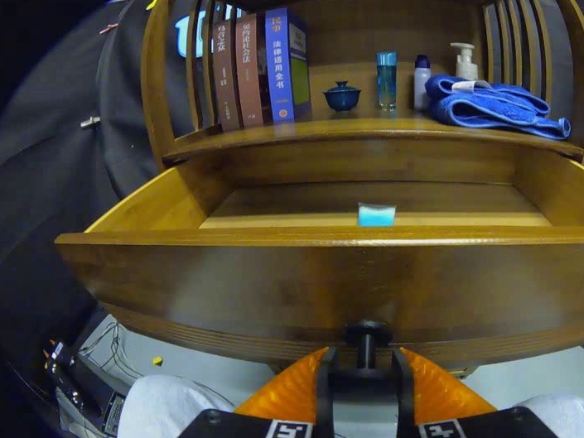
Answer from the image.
<question>need distance the spot at pixel 477,180 to the spot at pixel 433,162
Measure in centimeters. Leave out the unit.</question>
<answer>8.3</answer>
<question>Work out how far the spot at pixel 307,133 is from the camera's viewpoint. Measure in centimeters. Leave out the unit.</question>
<answer>28.0</answer>
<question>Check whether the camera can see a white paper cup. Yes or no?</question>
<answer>No</answer>
